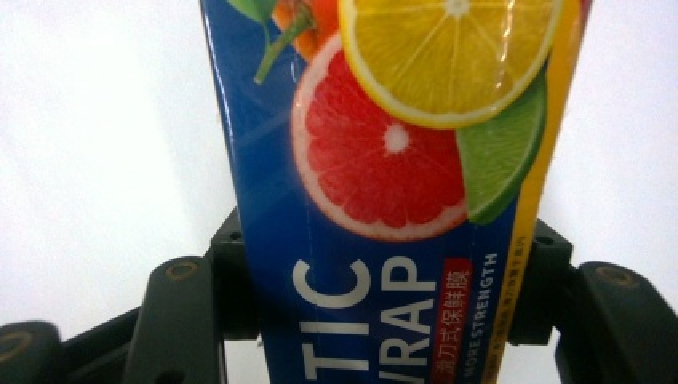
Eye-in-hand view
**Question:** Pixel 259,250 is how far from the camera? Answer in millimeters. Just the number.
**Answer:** 63

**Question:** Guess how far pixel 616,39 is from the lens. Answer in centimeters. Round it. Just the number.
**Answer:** 21

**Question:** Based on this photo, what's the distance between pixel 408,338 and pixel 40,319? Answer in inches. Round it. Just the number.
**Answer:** 8

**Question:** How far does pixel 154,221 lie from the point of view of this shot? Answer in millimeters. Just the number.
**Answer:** 187

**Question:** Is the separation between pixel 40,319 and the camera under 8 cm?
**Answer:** no

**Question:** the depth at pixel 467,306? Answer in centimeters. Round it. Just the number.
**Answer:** 7

